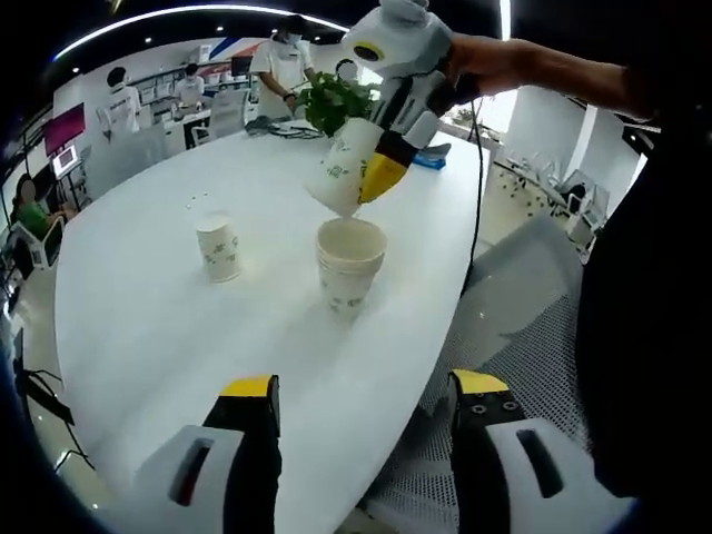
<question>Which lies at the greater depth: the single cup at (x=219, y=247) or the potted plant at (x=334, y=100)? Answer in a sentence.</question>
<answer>Of the single cup at (x=219, y=247) and the potted plant at (x=334, y=100), the more remote from the camera is the potted plant.</answer>
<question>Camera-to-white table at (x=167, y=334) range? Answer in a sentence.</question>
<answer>The white table at (x=167, y=334) has a depth from the camera of 8.7 inches.</answer>
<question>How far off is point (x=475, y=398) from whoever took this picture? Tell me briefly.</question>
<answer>Along the camera's viewing axis, point (x=475, y=398) is 2.9 inches out.</answer>
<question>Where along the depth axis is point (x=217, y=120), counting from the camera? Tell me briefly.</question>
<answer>The range from the camera to point (x=217, y=120) is 65.4 inches.</answer>
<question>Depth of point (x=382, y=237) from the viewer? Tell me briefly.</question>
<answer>The z-distance from the camera to point (x=382, y=237) is 9.8 inches.</answer>
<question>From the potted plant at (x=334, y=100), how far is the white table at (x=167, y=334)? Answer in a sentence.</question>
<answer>The distance of the potted plant at (x=334, y=100) from the white table at (x=167, y=334) is about 31.2 inches.</answer>
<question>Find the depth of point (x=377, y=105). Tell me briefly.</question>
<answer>The camera sees point (x=377, y=105) at a depth of 7.8 inches.</answer>
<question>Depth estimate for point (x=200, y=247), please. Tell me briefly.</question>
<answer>The photo places point (x=200, y=247) at a depth of 10.6 inches.</answer>
